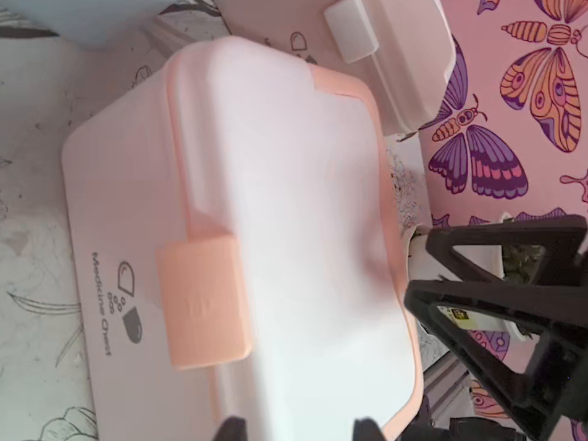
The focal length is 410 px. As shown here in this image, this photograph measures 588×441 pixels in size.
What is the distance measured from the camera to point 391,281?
0.254 meters

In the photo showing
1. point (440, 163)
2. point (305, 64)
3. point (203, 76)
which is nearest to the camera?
point (203, 76)

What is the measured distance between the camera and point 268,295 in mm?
172

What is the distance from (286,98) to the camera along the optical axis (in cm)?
19.9

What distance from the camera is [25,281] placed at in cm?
24.2

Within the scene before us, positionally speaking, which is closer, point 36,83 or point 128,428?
point 128,428

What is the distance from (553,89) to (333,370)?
67.8cm

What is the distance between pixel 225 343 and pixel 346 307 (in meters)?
0.074

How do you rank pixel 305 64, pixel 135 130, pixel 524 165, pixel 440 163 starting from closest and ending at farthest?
pixel 135 130, pixel 305 64, pixel 524 165, pixel 440 163

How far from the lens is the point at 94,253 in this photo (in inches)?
9.29

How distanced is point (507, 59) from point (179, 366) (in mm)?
753

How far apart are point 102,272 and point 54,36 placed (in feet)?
0.505

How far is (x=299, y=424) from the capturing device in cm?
17.5

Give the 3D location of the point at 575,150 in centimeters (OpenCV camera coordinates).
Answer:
(45.4, -10.6, 65.3)

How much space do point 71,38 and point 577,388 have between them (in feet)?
1.099

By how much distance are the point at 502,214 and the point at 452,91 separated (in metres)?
0.234

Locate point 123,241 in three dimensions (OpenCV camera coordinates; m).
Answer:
(-0.086, 0.010, 0.212)

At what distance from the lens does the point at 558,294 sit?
0.578 feet

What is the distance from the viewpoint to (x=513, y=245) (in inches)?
8.93

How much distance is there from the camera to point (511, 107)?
70.8 cm

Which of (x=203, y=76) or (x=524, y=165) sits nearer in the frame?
(x=203, y=76)

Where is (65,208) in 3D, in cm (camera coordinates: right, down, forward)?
(-14.4, -0.7, 26.5)

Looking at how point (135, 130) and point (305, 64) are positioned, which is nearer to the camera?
point (135, 130)
